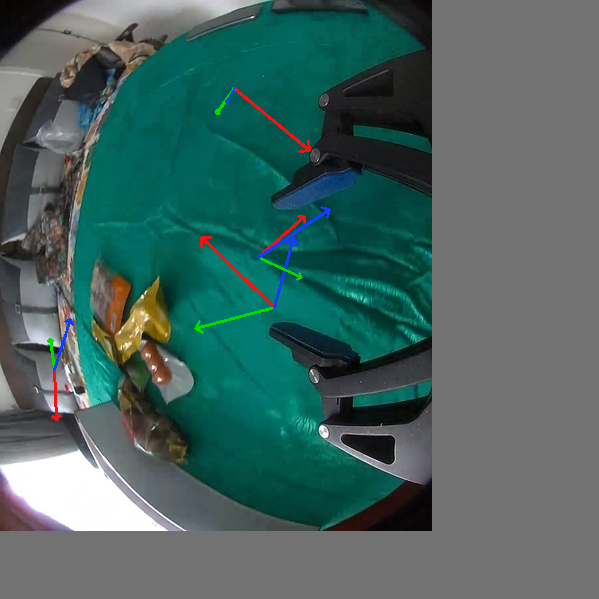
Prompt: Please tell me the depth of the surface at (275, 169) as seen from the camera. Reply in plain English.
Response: The estimated depth of the surface at (275, 169) from the camera is 13.5 centimeters.

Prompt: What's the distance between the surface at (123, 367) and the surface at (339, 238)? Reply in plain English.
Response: A straight line from the surface at (123, 367) to the surface at (339, 238) would be 29.8 centimeters long.

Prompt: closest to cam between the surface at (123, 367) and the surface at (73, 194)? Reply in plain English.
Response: Between the surface at (123, 367) and the surface at (73, 194), the one closer to the camera is the surface at (123, 367).

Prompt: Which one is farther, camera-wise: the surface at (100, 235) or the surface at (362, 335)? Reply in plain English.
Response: Of the pair the surface at (100, 235) and the surface at (362, 335), the one farther out is the surface at (100, 235).

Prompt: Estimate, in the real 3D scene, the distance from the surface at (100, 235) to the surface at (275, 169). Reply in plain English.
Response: A string stretched from the surface at (100, 235) to the surface at (275, 169) would measure 30.2 centimeters.

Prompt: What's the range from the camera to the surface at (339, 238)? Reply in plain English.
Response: The camera sees the surface at (339, 238) at a depth of 11.2 centimeters.

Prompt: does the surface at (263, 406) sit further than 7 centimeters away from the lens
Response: Yes

